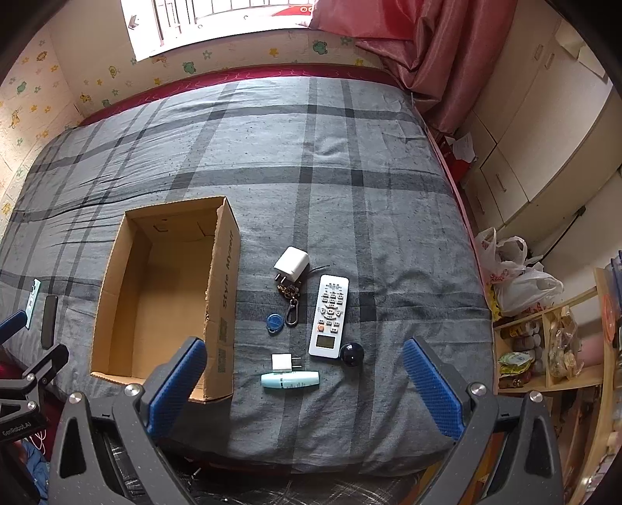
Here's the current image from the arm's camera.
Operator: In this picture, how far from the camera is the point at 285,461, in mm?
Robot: Approximately 287 mm.
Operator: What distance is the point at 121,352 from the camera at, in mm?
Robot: 314 mm or so.
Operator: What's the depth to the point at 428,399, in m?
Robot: Around 0.084 m.
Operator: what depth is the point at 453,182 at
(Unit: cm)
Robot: The depth is 57.2 cm.
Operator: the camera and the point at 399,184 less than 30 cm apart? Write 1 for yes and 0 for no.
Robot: 0
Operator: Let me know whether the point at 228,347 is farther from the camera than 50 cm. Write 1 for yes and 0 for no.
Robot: 0
